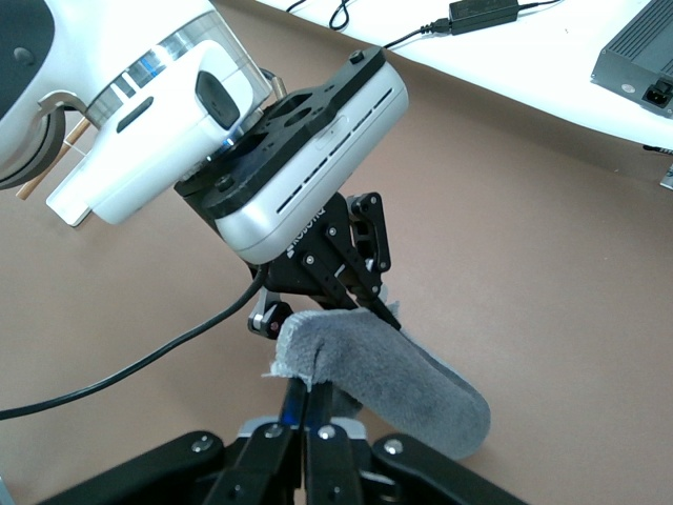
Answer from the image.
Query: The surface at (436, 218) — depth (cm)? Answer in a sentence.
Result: Its depth is about 59.1cm.
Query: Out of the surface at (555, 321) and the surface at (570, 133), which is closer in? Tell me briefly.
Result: The surface at (555, 321), it seems.
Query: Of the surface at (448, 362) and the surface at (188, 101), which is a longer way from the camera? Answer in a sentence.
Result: The farther one is the surface at (448, 362).
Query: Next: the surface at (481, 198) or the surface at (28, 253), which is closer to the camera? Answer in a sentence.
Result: The nearer one is the surface at (481, 198).
